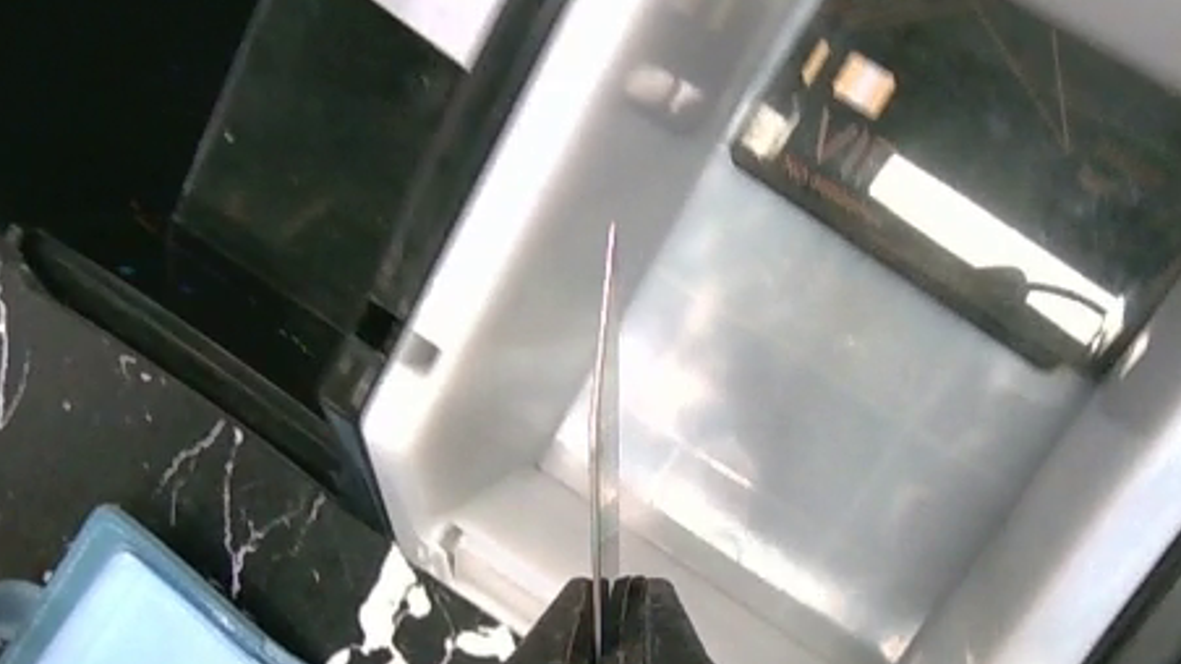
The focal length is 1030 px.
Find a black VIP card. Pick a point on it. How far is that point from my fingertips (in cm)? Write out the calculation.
Where the fingertips would meet: at (609, 593), depth: about 14.9 cm
Black VIP card: at (986, 152), depth: about 21.2 cm
Forward = object depth - fingertip depth = 21.2 - 14.9 = 6.3 cm
Right of the fingertips: about 7.4 cm
Down from the fingertips: about -8.4 cm
Total distance = sqrt(forward^2 + right^2 + down^2) = sqrt(6.3^2 + 7.4^2 + (-8.4)^2) = 12.8 cm
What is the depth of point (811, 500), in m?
0.24
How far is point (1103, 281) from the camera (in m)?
0.21
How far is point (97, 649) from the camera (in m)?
0.28
